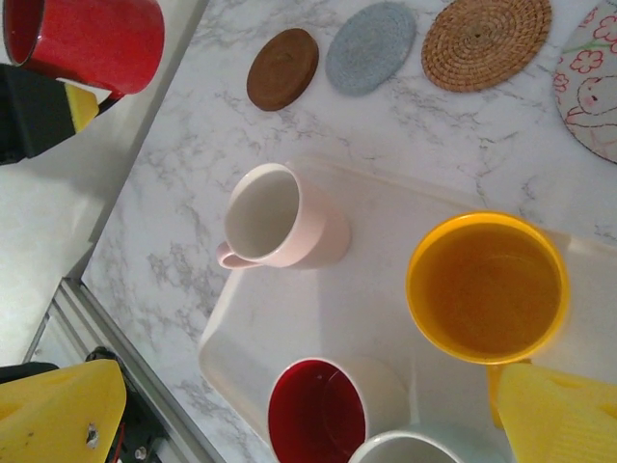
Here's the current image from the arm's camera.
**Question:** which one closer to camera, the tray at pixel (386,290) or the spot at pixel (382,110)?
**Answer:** The tray at pixel (386,290).

